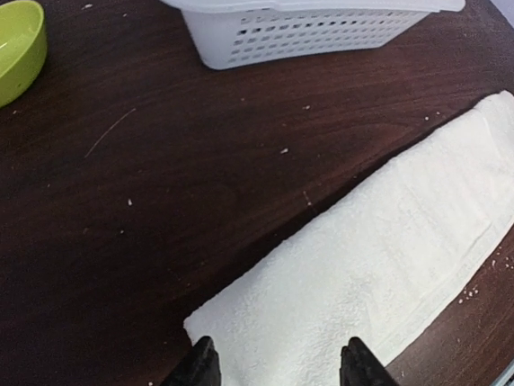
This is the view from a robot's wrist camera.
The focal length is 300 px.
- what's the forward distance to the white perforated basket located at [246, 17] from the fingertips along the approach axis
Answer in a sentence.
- The gripper's remaining advance to be level with the white perforated basket is 13.1 cm.
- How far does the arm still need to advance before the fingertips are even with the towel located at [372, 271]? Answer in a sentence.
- The gripper's remaining advance to be level with the towel located at [372, 271] is 10.8 cm.
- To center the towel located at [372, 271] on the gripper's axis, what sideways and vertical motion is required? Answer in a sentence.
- It's 6.9 cm to the right and 5.2 cm down in the gripper's frame.
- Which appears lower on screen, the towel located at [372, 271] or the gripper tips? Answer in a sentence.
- In the photo, the gripper tips appear lower than the towel located at [372, 271].
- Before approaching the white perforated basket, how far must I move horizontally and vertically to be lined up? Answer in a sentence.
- To center the white perforated basket on the tool axis, the gripper moves 2.1 cm to the left and 11.9 cm up.
